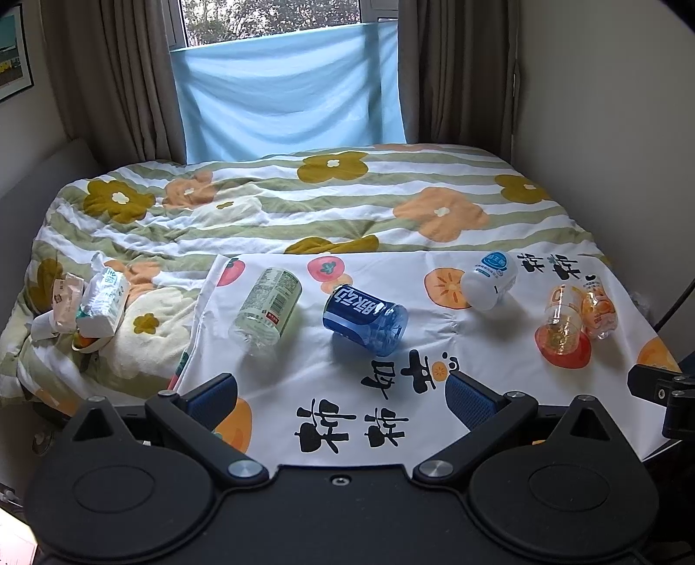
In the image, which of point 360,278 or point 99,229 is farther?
point 99,229

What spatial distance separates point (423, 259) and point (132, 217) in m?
1.06

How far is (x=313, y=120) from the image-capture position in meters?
1.44

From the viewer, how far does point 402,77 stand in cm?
121.1

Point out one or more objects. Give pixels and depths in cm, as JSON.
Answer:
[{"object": "white printed cloth", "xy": [391, 391], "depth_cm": 36.2}]

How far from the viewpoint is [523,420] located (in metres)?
0.08

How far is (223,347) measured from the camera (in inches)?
16.52

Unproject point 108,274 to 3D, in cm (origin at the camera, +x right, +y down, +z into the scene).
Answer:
(-60.8, -7.2, 68.8)

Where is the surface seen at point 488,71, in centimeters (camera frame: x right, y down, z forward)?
(68.6, -107.7, 110.7)

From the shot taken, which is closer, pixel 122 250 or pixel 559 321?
pixel 559 321

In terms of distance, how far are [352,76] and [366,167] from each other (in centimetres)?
63.1

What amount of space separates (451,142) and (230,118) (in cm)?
112.5

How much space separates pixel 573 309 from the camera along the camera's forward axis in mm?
340

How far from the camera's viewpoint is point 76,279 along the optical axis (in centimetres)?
69.5

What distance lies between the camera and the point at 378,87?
1.35 metres

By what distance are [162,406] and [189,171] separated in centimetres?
148.2

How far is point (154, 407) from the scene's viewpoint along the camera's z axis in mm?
83

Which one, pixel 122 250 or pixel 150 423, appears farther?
pixel 122 250
